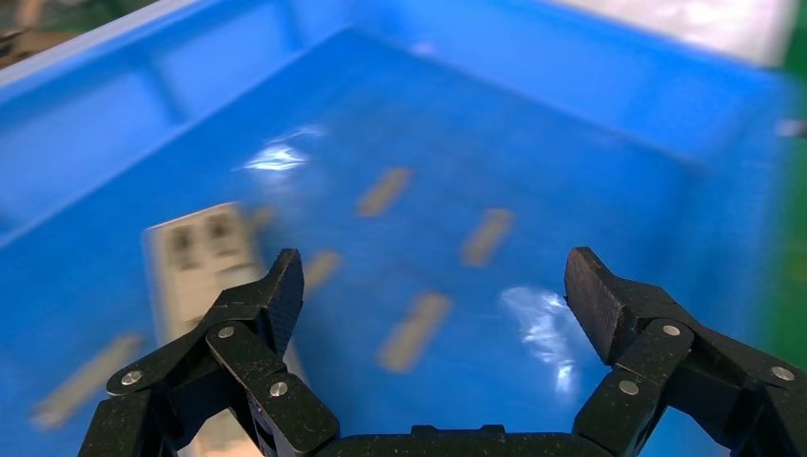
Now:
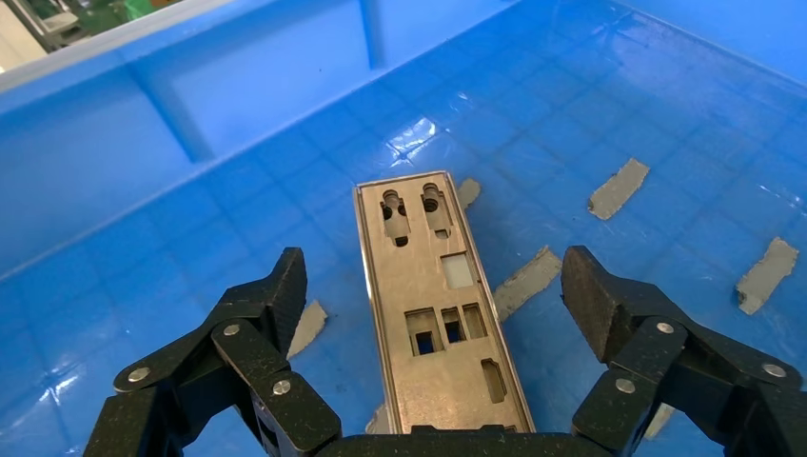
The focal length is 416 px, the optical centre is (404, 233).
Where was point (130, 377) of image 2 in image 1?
on the gripper
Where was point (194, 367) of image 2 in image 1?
on the gripper
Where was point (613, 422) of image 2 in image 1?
on the gripper
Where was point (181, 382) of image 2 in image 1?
on the gripper
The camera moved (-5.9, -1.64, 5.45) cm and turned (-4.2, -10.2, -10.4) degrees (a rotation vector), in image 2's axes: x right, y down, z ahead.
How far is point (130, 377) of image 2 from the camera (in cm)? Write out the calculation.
Match in image 1: it moves with the camera, so can't triangulate
Estimated depth: about 9.4 cm
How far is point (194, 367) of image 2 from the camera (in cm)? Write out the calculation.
Match in image 1: it moves with the camera, so can't triangulate
Estimated depth: about 10.2 cm
